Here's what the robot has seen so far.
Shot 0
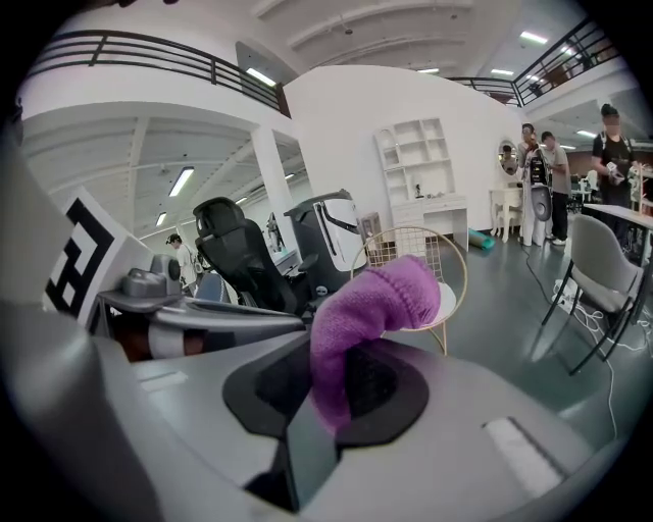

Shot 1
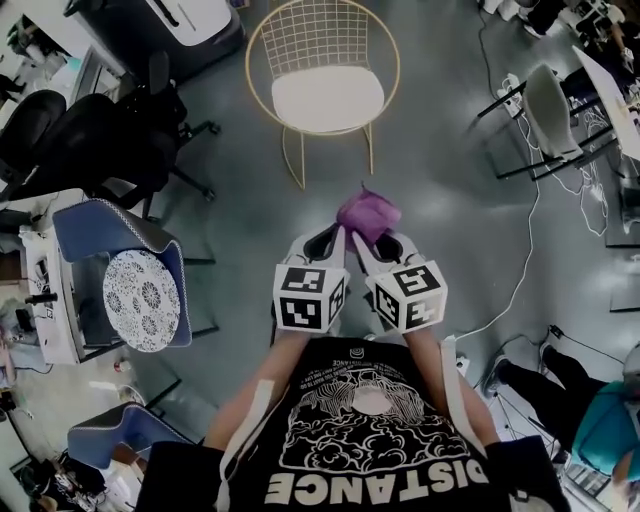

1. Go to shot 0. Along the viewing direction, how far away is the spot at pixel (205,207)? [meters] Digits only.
0.583
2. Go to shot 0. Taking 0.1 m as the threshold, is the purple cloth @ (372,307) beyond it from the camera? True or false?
false
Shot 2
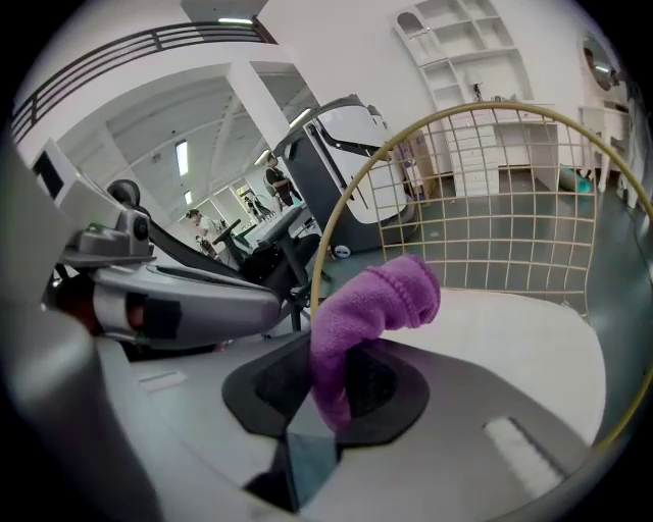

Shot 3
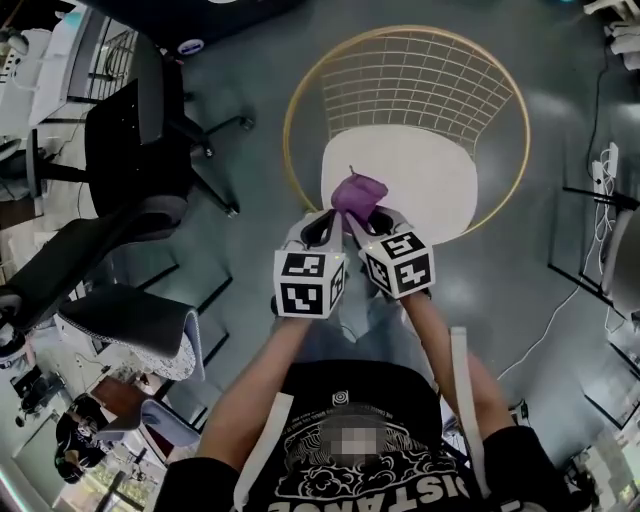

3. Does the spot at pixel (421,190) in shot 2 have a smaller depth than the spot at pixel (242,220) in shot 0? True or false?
false
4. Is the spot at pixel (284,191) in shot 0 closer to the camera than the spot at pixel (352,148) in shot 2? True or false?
false
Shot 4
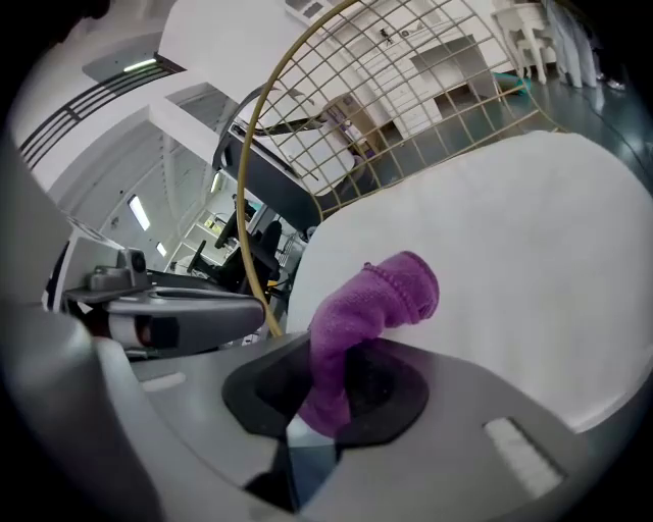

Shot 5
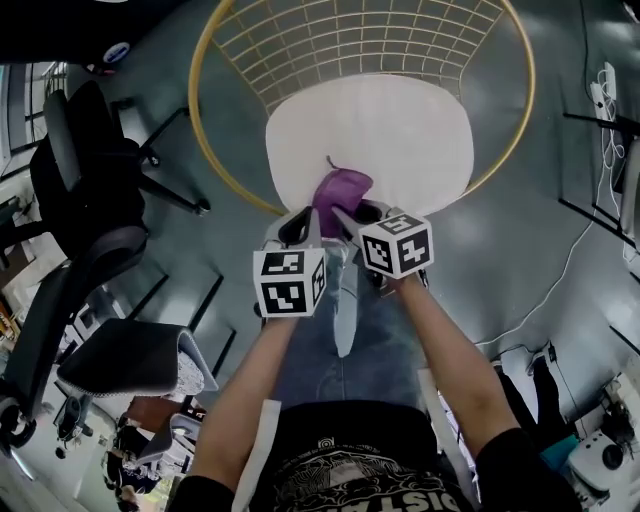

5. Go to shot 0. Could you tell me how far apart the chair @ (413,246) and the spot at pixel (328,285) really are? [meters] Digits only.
1.255
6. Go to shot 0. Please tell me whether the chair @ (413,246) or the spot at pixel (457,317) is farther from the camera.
chair @ (413,246)
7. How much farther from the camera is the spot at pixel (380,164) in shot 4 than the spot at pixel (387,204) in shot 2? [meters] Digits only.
0.262
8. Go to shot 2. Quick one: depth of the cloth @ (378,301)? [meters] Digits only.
0.079
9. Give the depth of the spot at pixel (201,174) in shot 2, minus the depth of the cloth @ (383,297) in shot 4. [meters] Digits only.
3.403
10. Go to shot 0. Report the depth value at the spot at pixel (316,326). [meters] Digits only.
0.086
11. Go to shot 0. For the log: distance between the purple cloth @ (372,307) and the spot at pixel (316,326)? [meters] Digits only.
0.035
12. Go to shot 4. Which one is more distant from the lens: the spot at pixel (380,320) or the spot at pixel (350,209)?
spot at pixel (350,209)
